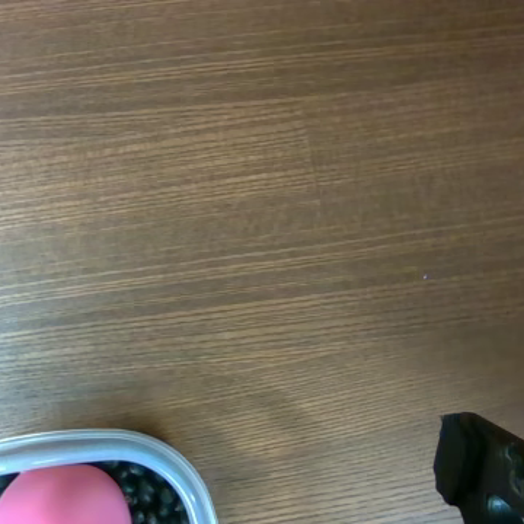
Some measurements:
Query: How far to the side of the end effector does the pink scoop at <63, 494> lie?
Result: 6.9 cm to the left
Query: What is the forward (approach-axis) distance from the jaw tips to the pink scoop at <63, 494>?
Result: roughly 7.0 cm
